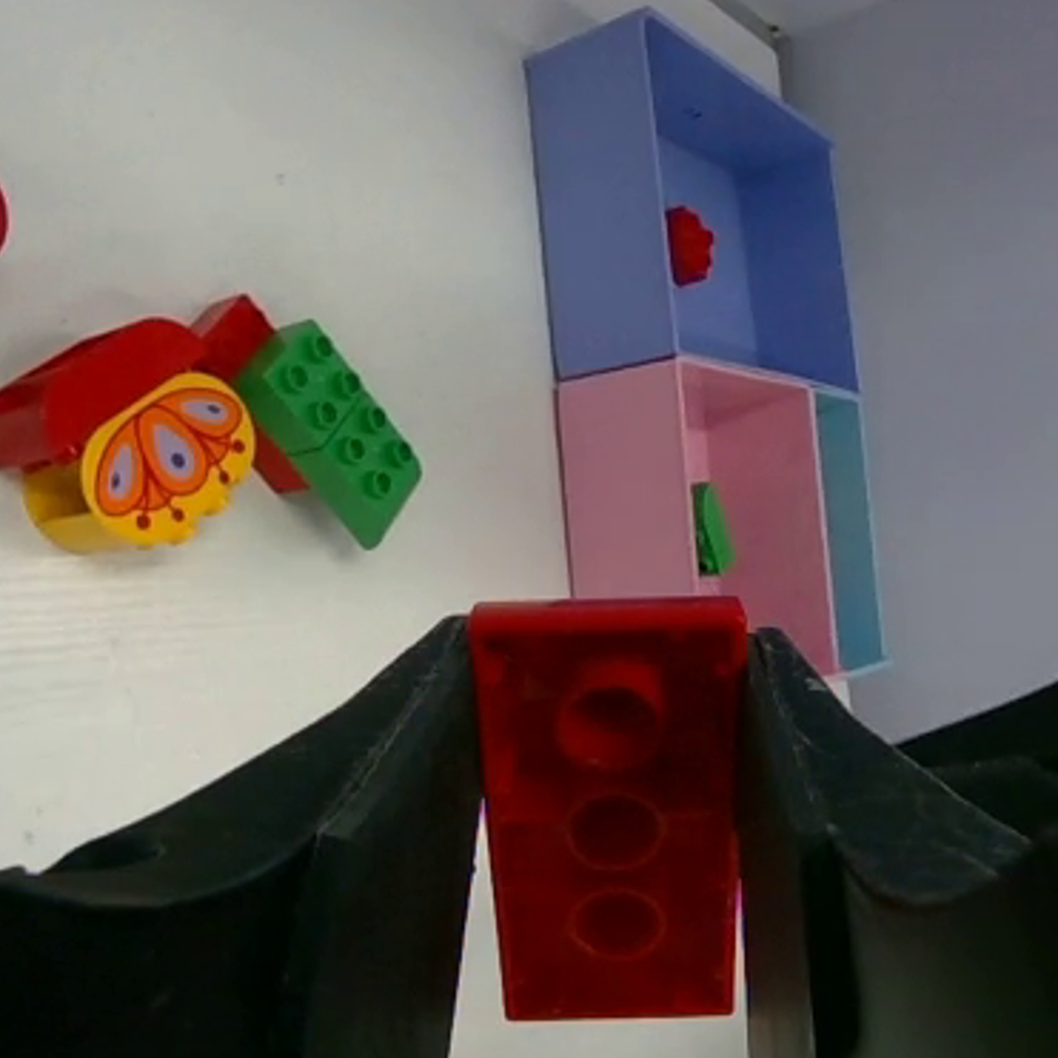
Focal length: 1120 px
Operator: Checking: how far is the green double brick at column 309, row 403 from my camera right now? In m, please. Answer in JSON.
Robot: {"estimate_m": 0.366}
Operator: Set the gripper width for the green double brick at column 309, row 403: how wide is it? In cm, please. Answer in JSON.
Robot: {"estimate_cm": 3.5}
